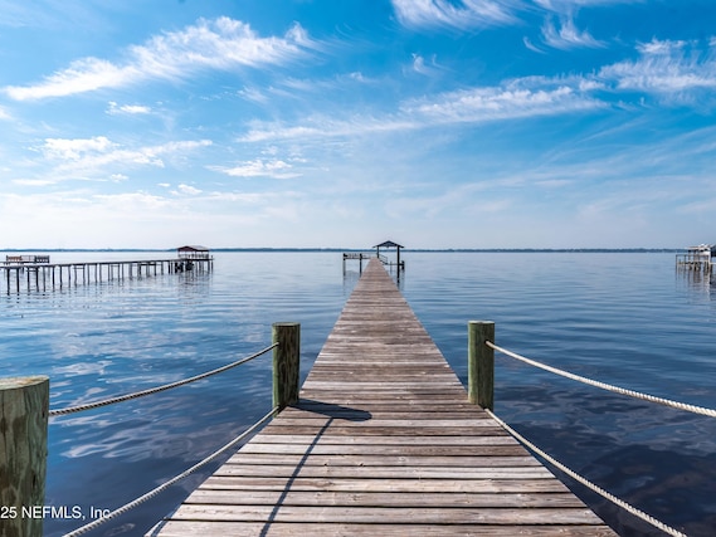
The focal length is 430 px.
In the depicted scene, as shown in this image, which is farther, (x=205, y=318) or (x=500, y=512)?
(x=205, y=318)

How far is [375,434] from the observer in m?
4.88

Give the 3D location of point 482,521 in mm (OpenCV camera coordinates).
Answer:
(935, 1897, 3178)

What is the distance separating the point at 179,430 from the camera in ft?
28.0

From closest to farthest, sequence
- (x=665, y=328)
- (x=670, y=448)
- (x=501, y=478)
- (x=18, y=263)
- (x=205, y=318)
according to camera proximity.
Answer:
(x=501, y=478) < (x=670, y=448) < (x=665, y=328) < (x=205, y=318) < (x=18, y=263)

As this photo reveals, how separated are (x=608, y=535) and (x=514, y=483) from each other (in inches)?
33.3

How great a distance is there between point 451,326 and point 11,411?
17506 mm

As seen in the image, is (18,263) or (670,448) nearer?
(670,448)

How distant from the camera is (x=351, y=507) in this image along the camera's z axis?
3.40m

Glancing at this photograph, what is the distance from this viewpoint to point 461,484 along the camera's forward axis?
371 centimetres

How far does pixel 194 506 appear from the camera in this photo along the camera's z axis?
135 inches

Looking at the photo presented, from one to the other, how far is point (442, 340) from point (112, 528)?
1213 cm

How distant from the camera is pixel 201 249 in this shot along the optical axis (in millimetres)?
62512

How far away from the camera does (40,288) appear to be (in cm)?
3863

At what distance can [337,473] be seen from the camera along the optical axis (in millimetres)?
3947

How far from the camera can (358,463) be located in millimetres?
4146

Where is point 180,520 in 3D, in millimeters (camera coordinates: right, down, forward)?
(-1326, 1889, 3265)

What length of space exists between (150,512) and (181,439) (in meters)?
2.19

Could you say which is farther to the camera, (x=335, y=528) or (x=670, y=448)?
(x=670, y=448)

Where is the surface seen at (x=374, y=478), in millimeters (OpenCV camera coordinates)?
(151, 1894, 3855)

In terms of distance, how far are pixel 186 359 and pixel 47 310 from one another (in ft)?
52.5

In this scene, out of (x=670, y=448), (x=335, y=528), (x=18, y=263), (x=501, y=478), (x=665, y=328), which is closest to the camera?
(x=335, y=528)

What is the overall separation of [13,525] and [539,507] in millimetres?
3494
